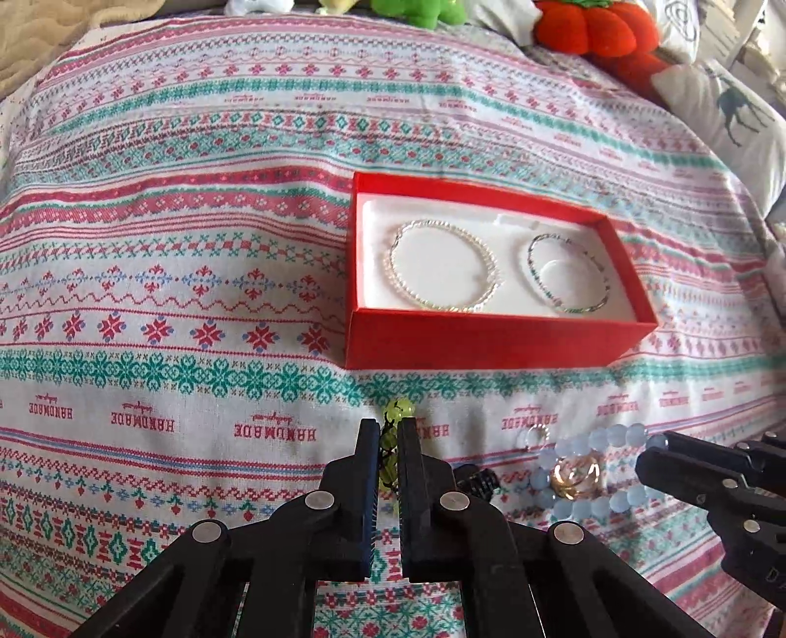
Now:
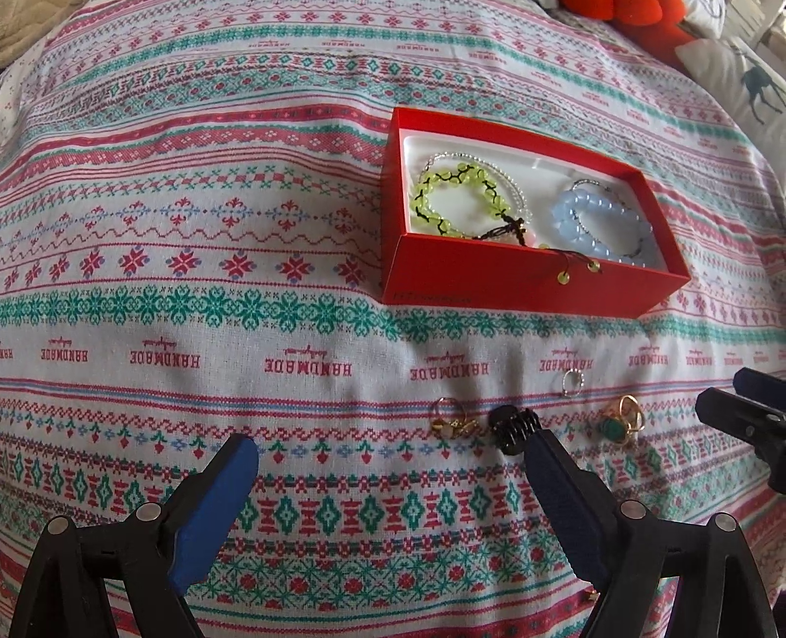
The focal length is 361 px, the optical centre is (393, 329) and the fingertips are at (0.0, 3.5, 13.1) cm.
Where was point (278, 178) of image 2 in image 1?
[245, 246]
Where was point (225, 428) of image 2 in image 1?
[199, 487]
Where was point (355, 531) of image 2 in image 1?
[320, 584]
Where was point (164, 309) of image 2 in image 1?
[140, 375]
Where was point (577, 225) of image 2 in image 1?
[538, 282]
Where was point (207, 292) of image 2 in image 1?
[179, 361]
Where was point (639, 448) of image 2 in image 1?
[609, 495]
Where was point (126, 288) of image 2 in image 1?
[105, 353]
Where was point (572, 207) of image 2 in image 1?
[533, 264]
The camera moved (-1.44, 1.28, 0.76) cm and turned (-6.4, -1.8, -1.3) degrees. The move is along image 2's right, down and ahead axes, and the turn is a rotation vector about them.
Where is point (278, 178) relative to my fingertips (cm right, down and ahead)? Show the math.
In image 1: (245, 246)
Lens distortion: large, but it mostly cancels out here
Corrected for the turn = (245, 246) rotated by (6.4, 1.8, 1.3) degrees = (256, 200)
Disparity in x = 256 − 278 = -22 px
Pixels from centre = 256 − 393 = -137 px
Depth = (focal length × move right − pixels from centre × move ahead) ÷ disparity = (361 × (-1.44) − (-137) × 0.76) ÷ (-22) = (-519.84 − (-104.12)) ÷ (-22) = -415.72 ÷ (-22) = 18.9 cm
Right of the camera ≈ -6.7 cm
Down from the camera ≈ -8.8 cm
Offset = (right, down, depth) − fingertips = (-6.7, -8.8, 18.9) − (0.0, 3.5, 13.1) = (-6.7, -12.3, 5.8) cm
Between the fingers? no
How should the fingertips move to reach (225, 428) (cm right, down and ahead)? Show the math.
In image 1: (199, 487)
Lens distortion: too large to triangulate
Estimated depth ≈ 14.5 cm
Right of the camera ≈ -7.5 cm
Down from the camera ≈ 4.4 cm
Offset = (right, down, depth) − fingertips = (-7.5, 4.4, 14.5) − (0.0, 3.5, 13.1) = (-7.5, 0.9, 1.4) cm
Between the fingers? no
